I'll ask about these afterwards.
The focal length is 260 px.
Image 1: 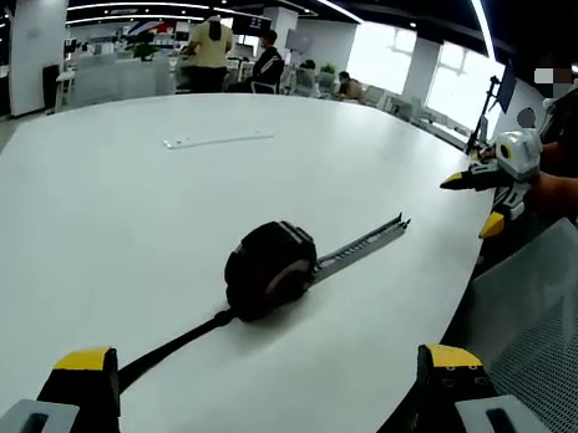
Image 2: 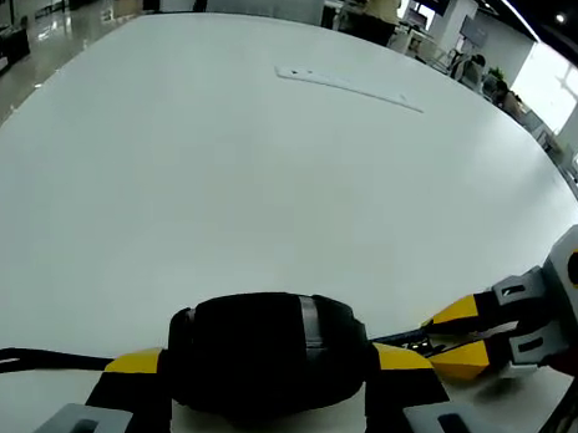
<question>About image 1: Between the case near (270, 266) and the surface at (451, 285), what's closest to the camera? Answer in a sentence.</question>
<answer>The case near (270, 266) is in front.</answer>
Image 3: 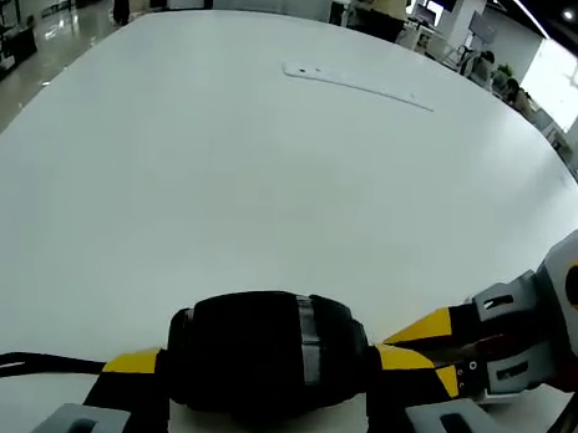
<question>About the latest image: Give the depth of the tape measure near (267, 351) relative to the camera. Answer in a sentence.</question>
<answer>It's about 7.7 cm away.</answer>
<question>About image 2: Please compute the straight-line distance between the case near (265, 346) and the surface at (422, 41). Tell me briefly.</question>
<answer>Just about 515.6 cm.</answer>
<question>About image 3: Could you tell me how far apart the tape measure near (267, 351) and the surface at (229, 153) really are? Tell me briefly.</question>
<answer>Estimated: 19.6 cm.</answer>
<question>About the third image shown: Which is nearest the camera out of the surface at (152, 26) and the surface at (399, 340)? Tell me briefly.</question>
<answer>Looks like the surface at (399, 340).</answer>
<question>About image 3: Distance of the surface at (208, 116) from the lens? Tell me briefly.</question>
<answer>Maybe 26.7 cm.</answer>
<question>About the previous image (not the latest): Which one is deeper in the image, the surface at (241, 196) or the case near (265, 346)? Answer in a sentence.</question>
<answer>That would be the surface at (241, 196).</answer>
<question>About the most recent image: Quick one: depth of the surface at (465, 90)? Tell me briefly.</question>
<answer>Close to 65.2 cm.</answer>
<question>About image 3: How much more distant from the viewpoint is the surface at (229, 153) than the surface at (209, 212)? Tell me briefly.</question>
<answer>4.2 cm more distance.</answer>
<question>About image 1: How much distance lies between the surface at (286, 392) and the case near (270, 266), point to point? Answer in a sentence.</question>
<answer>I get 10.8 cm.</answer>
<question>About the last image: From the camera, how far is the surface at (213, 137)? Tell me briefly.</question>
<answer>Around 24.7 cm.</answer>
